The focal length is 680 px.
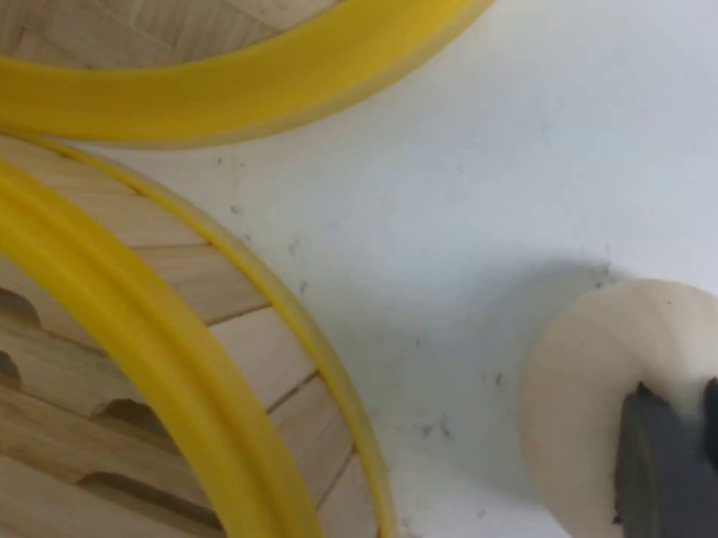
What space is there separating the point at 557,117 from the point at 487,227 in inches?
1.13

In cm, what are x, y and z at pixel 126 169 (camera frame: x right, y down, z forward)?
(-5.3, -2.3, 16.0)

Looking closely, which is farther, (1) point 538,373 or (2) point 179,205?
(2) point 179,205

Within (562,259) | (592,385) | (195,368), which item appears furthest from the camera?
(562,259)

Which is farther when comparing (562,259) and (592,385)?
(562,259)

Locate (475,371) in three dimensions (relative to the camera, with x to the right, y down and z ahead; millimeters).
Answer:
(27, 24, 154)

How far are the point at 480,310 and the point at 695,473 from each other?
2.88 inches

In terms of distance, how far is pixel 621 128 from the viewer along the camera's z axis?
14.6 centimetres

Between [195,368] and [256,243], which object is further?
[256,243]

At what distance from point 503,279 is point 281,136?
0.06 metres

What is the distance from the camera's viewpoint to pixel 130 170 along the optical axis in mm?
160

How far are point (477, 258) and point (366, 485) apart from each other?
0.182 ft

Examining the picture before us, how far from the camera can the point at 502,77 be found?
151mm

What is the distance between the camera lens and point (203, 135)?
0.487 feet

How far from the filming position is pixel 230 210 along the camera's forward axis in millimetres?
164

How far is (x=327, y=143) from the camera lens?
160mm

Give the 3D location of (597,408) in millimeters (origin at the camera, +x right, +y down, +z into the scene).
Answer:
(45, 26, 123)

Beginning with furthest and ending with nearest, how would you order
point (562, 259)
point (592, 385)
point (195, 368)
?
point (562, 259) → point (592, 385) → point (195, 368)

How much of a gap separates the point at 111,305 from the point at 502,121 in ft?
0.31

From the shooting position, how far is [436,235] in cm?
15.5

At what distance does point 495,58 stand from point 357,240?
52 millimetres

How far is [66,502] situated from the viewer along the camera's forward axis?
5.59 inches

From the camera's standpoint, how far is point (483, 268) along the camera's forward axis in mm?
153
